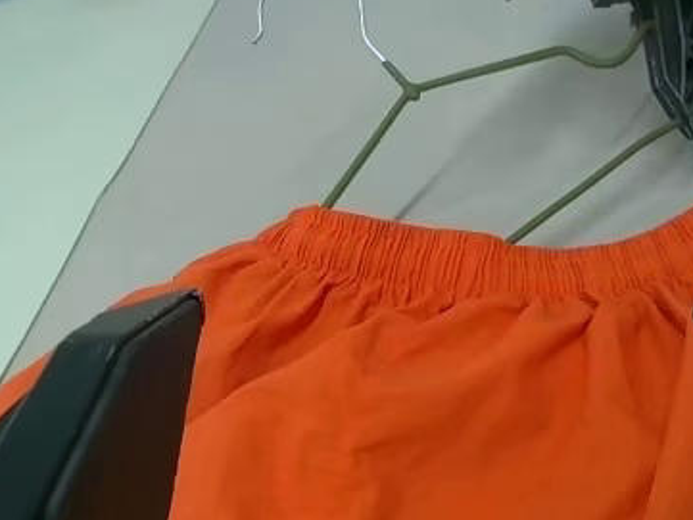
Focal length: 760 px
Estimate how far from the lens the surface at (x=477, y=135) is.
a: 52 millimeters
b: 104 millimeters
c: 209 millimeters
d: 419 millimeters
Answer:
d
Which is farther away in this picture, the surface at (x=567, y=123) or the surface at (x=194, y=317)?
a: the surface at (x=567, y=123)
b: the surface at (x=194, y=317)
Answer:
a
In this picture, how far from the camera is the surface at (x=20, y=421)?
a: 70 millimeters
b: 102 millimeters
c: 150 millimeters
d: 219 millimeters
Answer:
a
